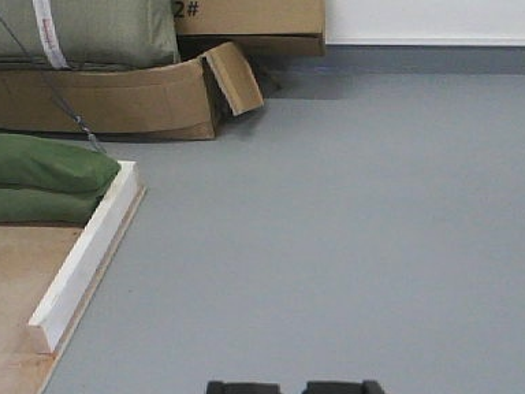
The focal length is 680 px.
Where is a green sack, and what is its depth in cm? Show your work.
Location: (26, 160)
Opposite edges: (15, 183), (18, 134)
Size in the image = √((18 − 15)² + (183 − 134)²) = 49 px
Actual size ≈ 12.8 cm
Depth = focal length × actual size ÷ size in the image = 680 × 12.8 ÷ 49 = 177.6 cm
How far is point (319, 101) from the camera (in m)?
2.356
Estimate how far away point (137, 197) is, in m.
1.856
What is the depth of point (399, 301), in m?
1.507
